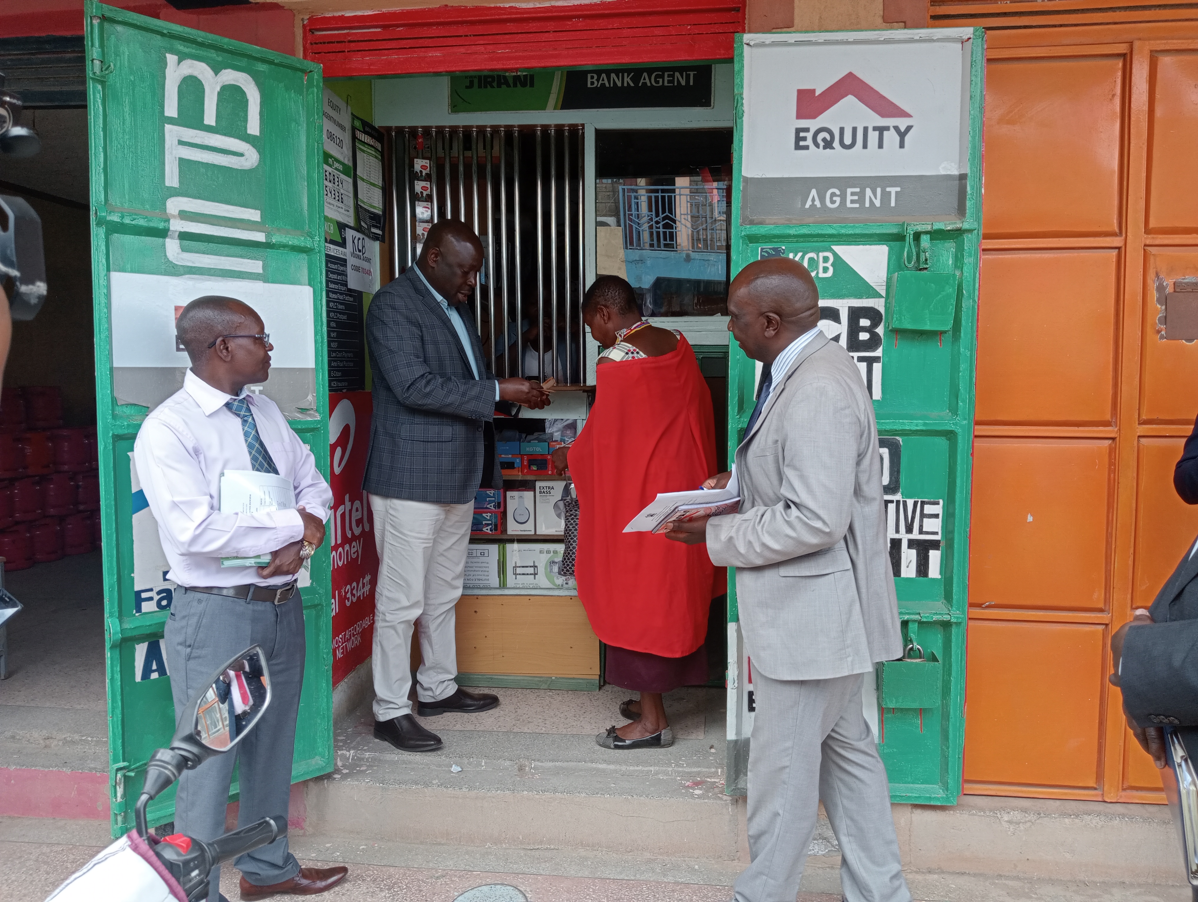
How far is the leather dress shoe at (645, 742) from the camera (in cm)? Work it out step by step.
Opposite edges: (595, 737), (674, 738)
Actual size across the view ~ 26.5 cm
Size in pixels = sqrt((674 - 595)**2 + (738 - 737)**2) = 79 px
Focal length ~ 970 px
Distance from the camera = focal length * actual size / size in pixels = 970 * 26.5 / 79 = 325.4 cm
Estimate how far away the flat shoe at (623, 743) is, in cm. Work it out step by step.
Opposite edges: (595, 737), (674, 738)
Actual size across the view ~ 26.6 cm
Size in pixels = sqrt((674 - 595)**2 + (738 - 737)**2) = 79 px
Distance from the camera = focal length * actual size / size in pixels = 970 * 26.6 / 79 = 326.6 cm
